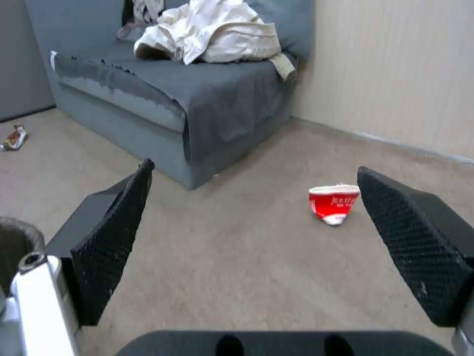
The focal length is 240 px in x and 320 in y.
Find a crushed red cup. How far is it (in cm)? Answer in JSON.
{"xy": [331, 201], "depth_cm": 70.5}
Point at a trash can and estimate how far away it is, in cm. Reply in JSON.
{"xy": [20, 239], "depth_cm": 33.1}
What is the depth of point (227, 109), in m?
0.832
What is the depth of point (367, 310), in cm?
51.5
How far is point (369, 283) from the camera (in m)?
0.565
